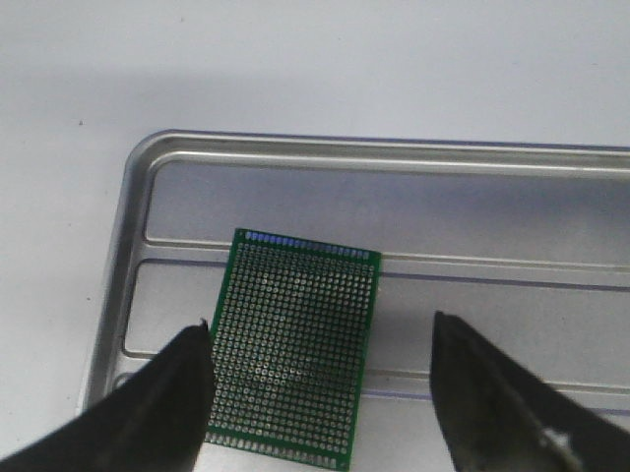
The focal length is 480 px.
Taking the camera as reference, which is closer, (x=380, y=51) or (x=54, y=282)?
(x=54, y=282)

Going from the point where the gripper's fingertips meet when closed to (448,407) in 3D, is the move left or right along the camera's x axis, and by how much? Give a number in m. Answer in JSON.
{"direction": "right", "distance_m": 0.026}

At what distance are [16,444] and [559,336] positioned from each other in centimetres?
20.7

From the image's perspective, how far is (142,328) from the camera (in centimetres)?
19.0

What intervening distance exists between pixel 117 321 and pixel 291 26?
0.15m

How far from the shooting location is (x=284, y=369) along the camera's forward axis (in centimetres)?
17.8

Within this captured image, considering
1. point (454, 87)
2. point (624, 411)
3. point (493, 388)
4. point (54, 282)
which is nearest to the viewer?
point (493, 388)

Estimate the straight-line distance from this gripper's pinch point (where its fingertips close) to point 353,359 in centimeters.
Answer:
6.5

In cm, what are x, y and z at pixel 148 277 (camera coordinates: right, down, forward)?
(-6.6, 2.1, 19.6)

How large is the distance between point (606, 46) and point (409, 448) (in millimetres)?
196

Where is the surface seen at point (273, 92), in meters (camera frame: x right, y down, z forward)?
(-0.018, -0.061, 0.223)

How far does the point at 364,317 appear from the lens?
183 millimetres

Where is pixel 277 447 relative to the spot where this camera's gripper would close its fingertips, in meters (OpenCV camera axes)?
(-0.015, 0.046, 0.054)

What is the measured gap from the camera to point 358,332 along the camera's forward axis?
7.13 inches

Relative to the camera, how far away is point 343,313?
183 millimetres

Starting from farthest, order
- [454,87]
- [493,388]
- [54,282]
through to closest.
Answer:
[454,87] > [54,282] > [493,388]

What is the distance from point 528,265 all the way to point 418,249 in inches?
1.67

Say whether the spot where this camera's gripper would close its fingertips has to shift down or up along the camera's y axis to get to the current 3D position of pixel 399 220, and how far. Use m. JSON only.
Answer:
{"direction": "up", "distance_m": 0.034}

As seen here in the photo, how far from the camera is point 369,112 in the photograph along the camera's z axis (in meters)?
0.22

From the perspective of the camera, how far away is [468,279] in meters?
0.19

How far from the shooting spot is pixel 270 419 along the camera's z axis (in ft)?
0.57

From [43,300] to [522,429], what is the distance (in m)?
0.19

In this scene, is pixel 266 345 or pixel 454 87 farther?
pixel 454 87

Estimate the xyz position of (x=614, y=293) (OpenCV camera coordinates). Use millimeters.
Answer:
(116, 26, 187)

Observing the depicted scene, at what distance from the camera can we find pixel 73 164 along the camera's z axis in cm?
21.7

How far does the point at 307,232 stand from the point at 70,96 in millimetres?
130

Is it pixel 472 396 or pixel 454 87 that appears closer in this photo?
pixel 472 396
